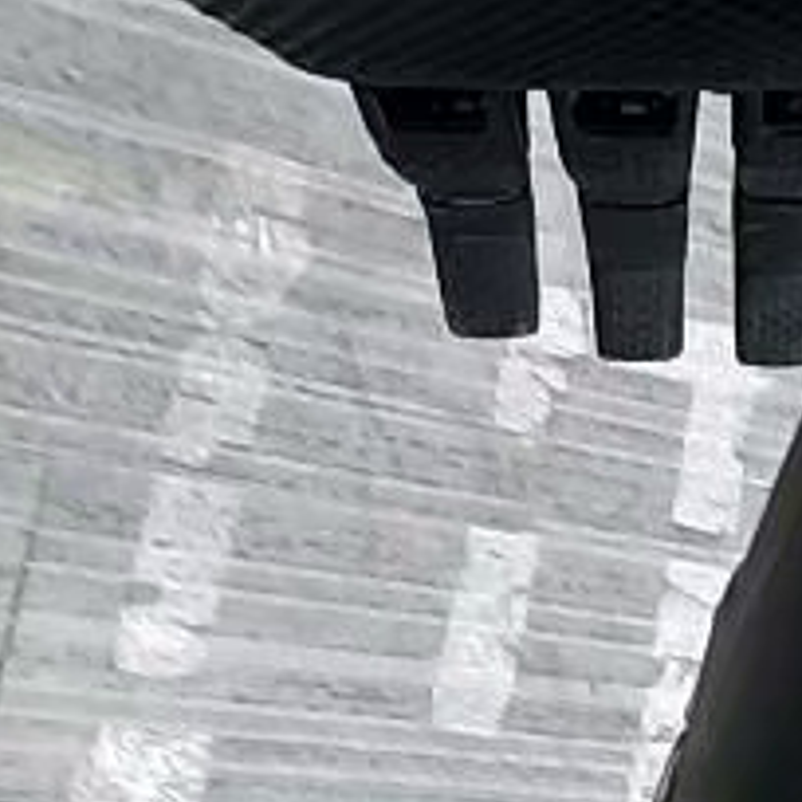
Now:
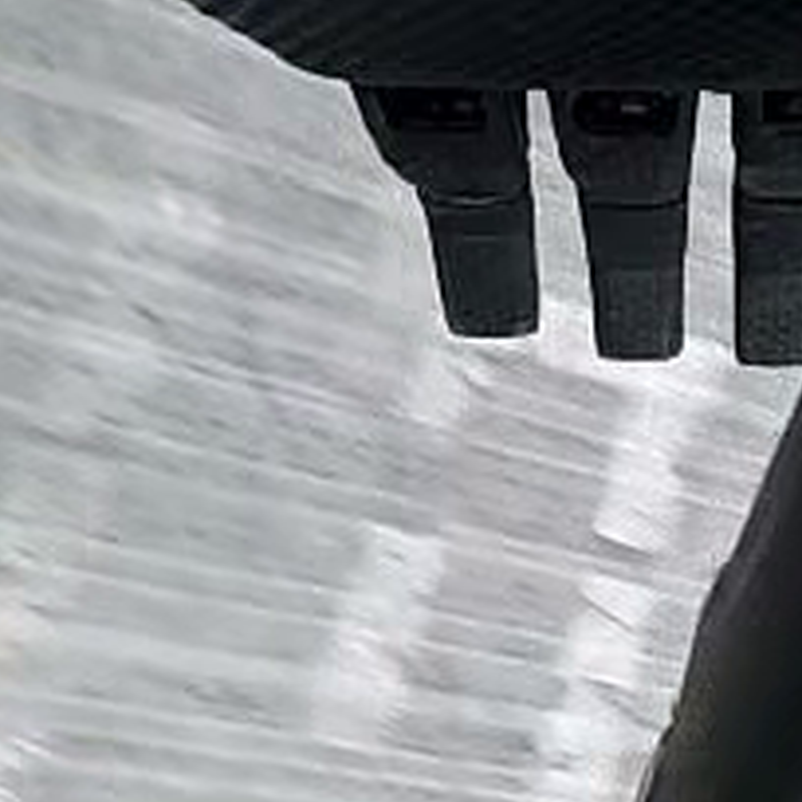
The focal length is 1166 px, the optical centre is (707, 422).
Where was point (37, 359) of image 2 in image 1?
[159, 392]
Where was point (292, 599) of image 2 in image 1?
[409, 601]
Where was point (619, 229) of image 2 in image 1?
on the gripper
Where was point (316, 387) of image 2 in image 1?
[415, 399]
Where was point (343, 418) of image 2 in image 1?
[442, 427]
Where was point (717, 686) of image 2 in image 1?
on the gripper
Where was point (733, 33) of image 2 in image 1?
on the gripper
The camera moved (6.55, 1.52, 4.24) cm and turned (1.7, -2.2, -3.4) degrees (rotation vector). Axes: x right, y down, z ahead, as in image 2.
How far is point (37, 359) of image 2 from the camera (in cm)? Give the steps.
Same point in image 1: (159, 392)
Lens distortion: small
With the camera's turn undone = (159, 392) rotated by (-1.7, 2.2, 3.4) degrees = (215, 396)
Parallax in x = 215 - 37 = 178 px
Pixels from centre = 215 - 707 = -492 px
Depth = (focal length * move right - pixels from centre * move ahead) / parallax = (1166 * 6.55 - (-492) * 4.24) / 178 = (7637.3 - (-2086.08)) / 178 = 9723.38 / 178 = 54.6 cm
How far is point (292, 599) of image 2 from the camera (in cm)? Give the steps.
Same point in image 1: (409, 601)
Lens distortion: small
With the camera's turn undone = (409, 601) rotated by (-1.7, 2.2, 3.4) degrees = (444, 618)
Parallax in x = 444 - 292 = 152 px
Pixels from centre = 444 - 707 = -263 px
Depth = (focal length * move right - pixels from centre * move ahead) / parallax = (1166 * 6.55 - (-263) * 4.24) / 152 = (7637.3 - (-1115.12)) / 152 = 8752.42 / 152 = 57.6 cm
